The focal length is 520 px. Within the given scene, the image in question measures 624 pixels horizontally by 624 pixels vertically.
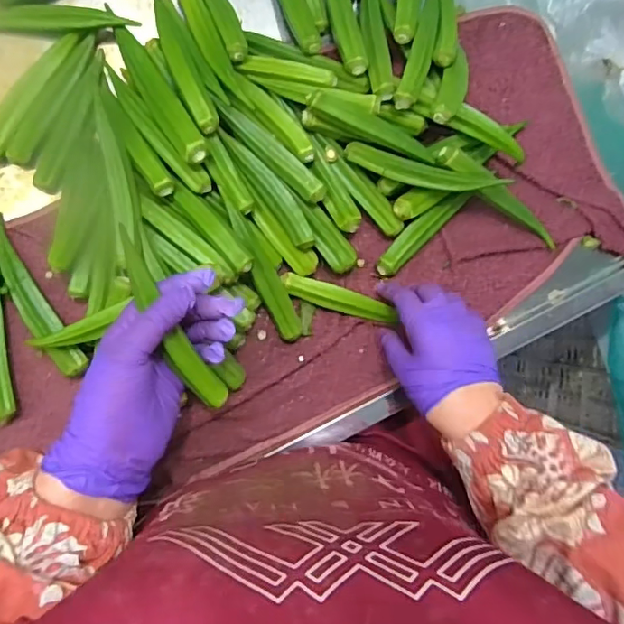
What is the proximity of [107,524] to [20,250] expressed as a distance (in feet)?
0.825

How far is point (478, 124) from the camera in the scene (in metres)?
0.449

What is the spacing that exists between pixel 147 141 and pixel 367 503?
31.6 cm

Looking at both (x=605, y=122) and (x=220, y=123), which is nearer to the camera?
(x=220, y=123)

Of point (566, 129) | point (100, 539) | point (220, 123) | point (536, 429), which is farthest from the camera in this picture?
point (566, 129)

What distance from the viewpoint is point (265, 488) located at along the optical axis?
32.7 centimetres

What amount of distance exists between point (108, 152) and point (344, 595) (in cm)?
34.5

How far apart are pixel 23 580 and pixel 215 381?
15.0 cm

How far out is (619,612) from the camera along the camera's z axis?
1.113ft

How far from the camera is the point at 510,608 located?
0.224m

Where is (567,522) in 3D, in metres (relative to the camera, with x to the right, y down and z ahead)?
(0.150, 0.123, 0.349)

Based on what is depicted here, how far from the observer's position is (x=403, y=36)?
442 millimetres

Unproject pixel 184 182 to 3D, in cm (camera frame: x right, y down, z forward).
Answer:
(-10.8, -10.9, 41.4)

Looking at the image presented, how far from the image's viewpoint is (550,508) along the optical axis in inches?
13.93

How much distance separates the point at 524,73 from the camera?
0.502m

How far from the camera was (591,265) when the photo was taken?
52.5 cm

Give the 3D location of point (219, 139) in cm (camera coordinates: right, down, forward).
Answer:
(-8.0, -14.9, 42.2)

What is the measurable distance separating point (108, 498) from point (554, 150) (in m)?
0.481

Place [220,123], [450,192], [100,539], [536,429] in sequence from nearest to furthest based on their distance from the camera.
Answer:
[100,539] → [536,429] → [220,123] → [450,192]

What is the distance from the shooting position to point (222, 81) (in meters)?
0.407

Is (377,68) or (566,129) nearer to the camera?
(377,68)

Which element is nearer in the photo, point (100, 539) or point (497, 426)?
point (100, 539)

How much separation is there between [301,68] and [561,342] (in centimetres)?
72.7
